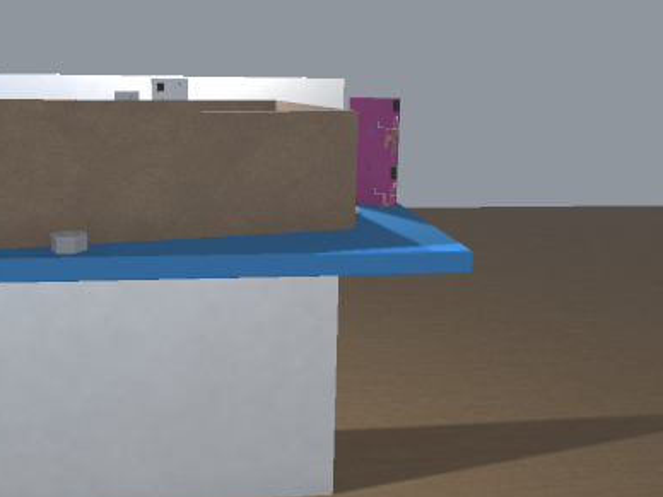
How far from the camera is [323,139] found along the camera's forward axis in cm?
94.8

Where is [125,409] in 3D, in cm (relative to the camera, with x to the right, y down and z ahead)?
(-53.2, 40.7, 177.9)

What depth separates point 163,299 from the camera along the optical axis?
1.725 metres

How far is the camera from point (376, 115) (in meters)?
1.141

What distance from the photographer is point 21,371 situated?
5.584ft

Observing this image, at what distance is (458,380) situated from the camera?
2692 mm

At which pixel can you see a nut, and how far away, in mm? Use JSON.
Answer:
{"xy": [69, 241], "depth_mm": 815}

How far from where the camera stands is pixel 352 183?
3.218 ft

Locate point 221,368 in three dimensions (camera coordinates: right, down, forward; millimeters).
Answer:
(-288, 304, 1800)

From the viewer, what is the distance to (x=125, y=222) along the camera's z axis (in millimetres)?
877

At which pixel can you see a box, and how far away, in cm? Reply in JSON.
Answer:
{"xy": [376, 149], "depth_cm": 115.5}

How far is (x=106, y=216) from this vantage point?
867 mm

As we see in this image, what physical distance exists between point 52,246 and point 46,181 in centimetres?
8.1
